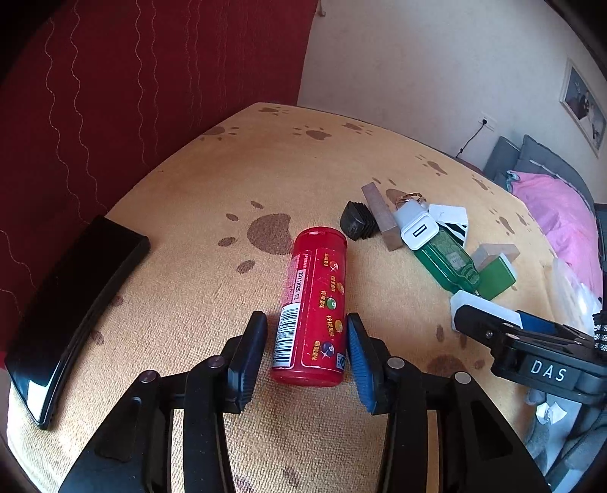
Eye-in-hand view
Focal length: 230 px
> Am I right that the spot at 216,346 is closer to the camera than the spot at 229,88, or not?
yep
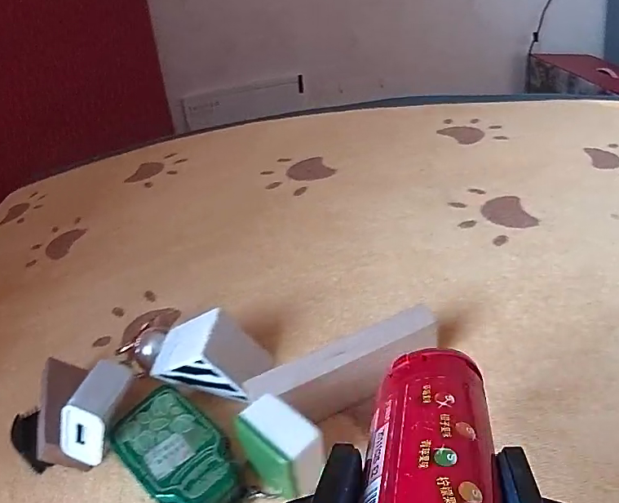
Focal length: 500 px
> Am I right that the spot at 450,329 is closer to the camera than the spot at 262,403, or not?
nope
